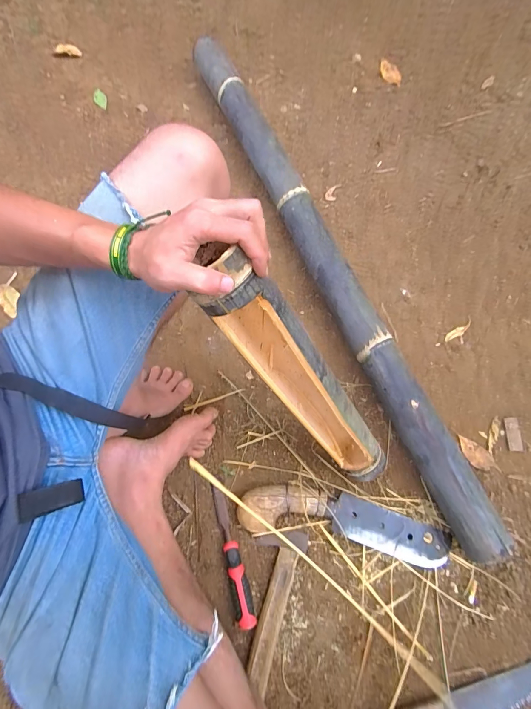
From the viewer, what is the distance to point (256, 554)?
0.600 metres

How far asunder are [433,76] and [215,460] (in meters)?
1.182

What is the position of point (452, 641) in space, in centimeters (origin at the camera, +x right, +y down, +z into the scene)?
(31.3, 48.0, 57.1)

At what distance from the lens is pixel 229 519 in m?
0.613

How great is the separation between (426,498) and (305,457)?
235 mm

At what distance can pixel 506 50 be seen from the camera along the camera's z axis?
100.4 centimetres

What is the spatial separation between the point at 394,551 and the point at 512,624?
0.227 m

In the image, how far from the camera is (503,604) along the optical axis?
59.0 cm

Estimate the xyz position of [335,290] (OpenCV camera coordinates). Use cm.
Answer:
(14.1, -12.9, 69.3)

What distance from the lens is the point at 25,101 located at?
3.065ft

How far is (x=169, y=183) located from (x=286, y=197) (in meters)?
0.414

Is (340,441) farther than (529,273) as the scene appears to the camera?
No

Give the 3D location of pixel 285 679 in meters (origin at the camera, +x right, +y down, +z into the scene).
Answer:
(0.031, 0.506, 0.531)

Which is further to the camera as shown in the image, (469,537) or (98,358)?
(469,537)

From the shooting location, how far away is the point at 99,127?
0.910 metres

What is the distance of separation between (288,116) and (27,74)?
0.745 metres

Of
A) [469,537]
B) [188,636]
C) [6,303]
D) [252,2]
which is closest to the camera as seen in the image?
[188,636]

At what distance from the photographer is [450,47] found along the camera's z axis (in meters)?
1.010

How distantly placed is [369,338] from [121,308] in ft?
1.488

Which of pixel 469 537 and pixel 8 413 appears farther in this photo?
pixel 469 537

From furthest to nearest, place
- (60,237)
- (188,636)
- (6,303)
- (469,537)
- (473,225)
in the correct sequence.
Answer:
(473,225) > (6,303) > (469,537) > (188,636) > (60,237)

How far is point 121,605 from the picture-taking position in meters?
0.367

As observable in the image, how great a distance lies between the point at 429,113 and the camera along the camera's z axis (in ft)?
3.066
